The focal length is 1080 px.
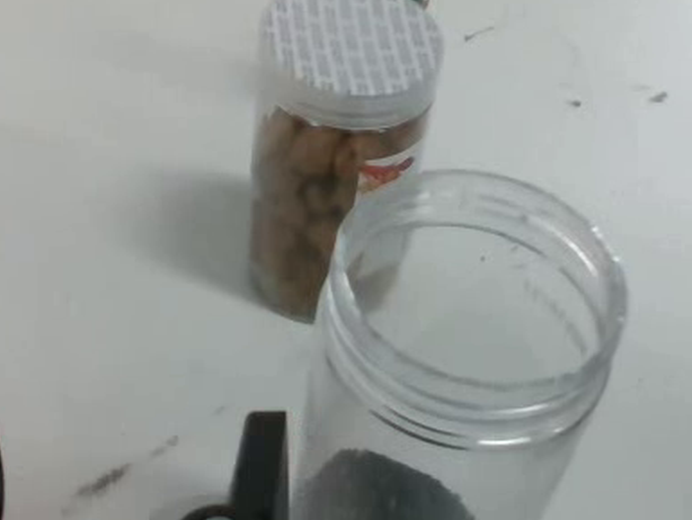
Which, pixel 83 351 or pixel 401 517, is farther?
pixel 83 351

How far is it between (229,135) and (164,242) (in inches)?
3.03

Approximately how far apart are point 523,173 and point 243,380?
186 mm

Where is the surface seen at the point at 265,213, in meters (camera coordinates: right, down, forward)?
(-0.031, -0.018, 0.419)

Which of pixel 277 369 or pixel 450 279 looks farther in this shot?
pixel 277 369

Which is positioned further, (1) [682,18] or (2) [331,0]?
(1) [682,18]

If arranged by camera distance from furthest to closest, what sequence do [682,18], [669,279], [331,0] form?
[682,18], [669,279], [331,0]

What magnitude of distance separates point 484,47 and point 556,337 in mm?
375

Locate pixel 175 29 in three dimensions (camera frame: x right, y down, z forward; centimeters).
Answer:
(-8.8, -11.9, 57.1)

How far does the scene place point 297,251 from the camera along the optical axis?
0.420 metres

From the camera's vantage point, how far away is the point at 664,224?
514 mm

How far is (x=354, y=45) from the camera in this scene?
0.377 meters

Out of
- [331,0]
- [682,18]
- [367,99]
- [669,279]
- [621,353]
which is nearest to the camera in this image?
[367,99]

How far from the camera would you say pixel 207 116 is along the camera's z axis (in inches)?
20.78

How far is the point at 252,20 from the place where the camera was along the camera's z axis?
0.586m

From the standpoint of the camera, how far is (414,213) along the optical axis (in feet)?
0.802

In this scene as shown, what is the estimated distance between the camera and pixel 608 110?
57.0 cm

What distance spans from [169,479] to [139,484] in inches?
0.43

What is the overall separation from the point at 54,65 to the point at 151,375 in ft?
0.642

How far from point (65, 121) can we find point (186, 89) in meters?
0.062

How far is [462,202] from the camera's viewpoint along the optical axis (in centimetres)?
24.6

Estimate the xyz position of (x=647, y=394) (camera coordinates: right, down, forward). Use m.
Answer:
(0.123, 0.055, 0.441)

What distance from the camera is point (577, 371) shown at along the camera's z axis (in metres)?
0.217
